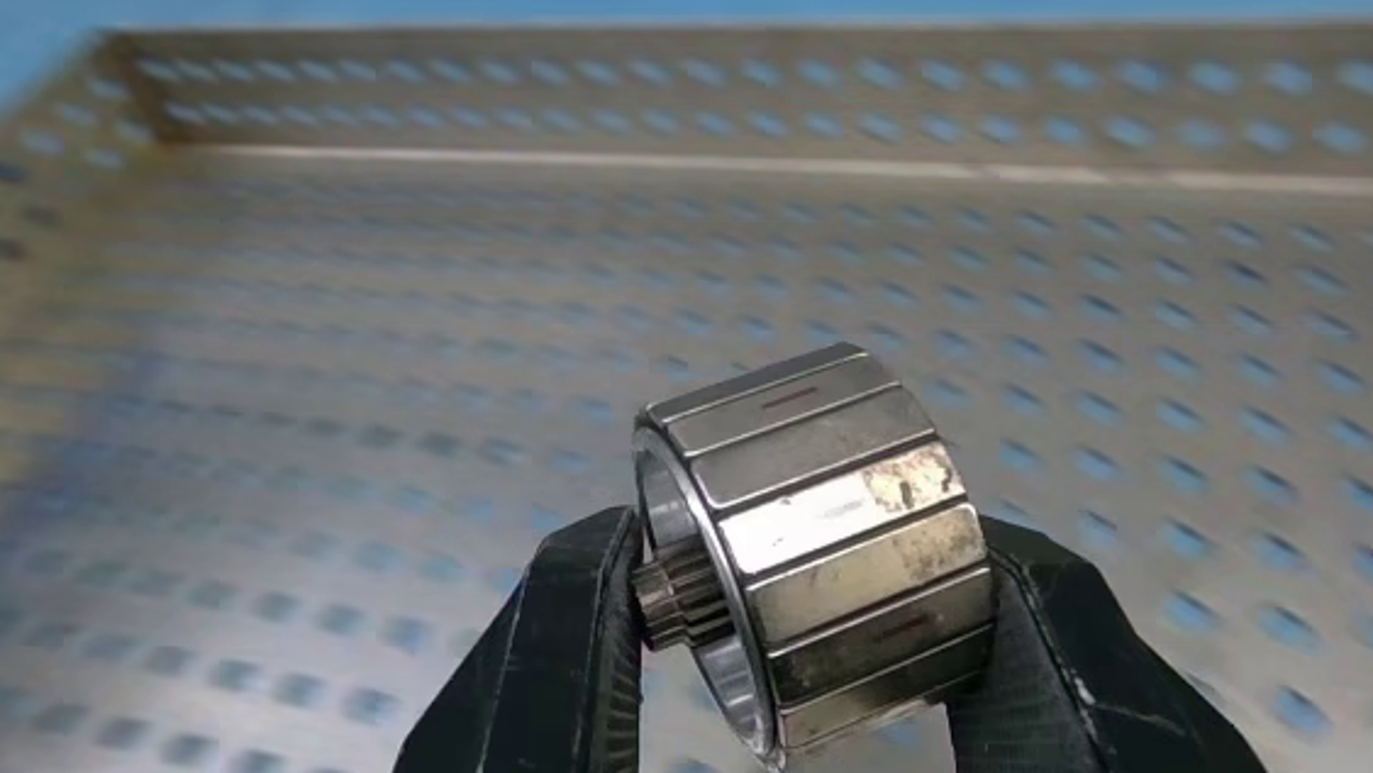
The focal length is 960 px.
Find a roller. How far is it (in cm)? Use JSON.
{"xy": [818, 535], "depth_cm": 8.0}
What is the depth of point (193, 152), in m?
0.300
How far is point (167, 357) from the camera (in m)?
0.237
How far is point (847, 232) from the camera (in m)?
0.229
